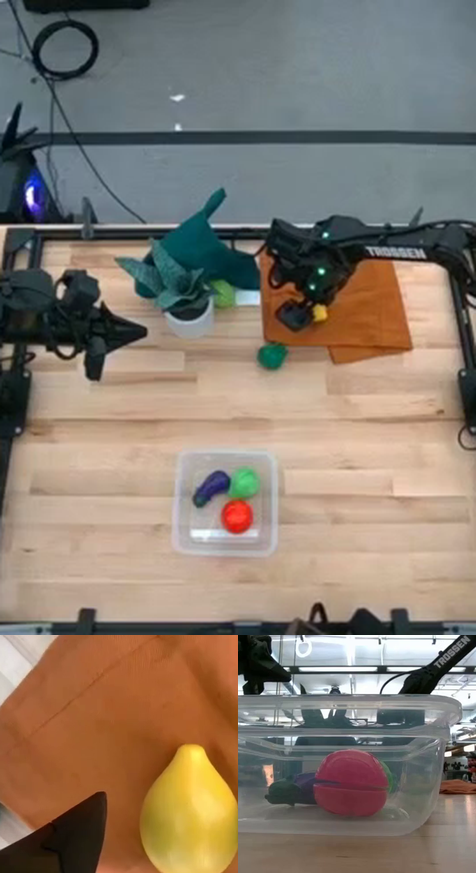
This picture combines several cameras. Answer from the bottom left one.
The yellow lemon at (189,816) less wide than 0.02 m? no
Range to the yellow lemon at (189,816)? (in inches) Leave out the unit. 3.9
